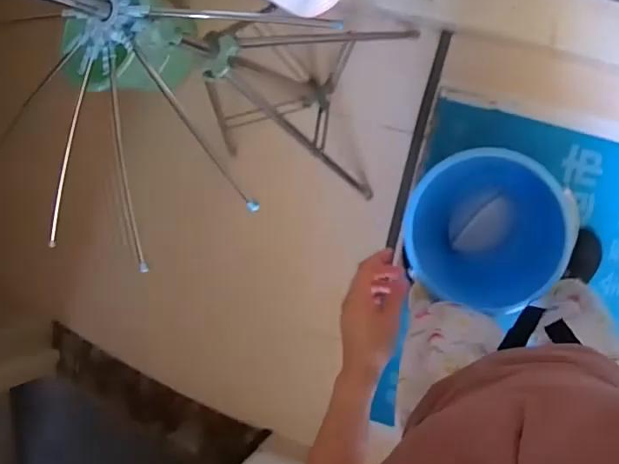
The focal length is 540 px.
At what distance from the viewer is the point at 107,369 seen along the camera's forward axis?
1716 mm

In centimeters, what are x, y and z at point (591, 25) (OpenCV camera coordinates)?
(60.6, -45.7, 99.5)

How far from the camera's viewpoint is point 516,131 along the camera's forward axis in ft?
4.004

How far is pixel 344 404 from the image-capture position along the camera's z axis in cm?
50.7

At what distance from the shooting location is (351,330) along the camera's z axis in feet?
1.762

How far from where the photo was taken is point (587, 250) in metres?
1.179

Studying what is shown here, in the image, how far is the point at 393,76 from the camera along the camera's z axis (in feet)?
4.312

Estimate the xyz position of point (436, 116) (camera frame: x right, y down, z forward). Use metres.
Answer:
(0.314, -0.289, 1.284)

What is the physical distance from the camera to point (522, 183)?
3.937ft

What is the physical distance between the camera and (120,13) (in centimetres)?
64.5

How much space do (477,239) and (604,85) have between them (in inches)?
18.89

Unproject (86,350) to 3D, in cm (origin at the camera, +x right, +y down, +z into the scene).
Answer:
(-80.9, 42.0, 174.4)

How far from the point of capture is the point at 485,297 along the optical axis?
1089 mm
